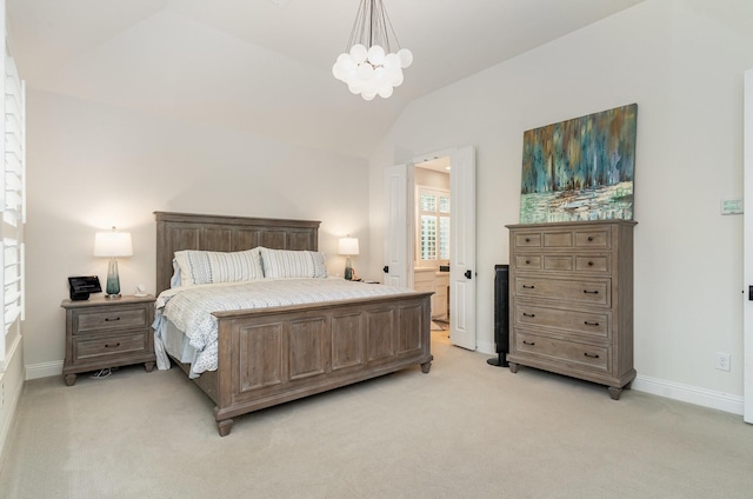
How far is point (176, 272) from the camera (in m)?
4.102
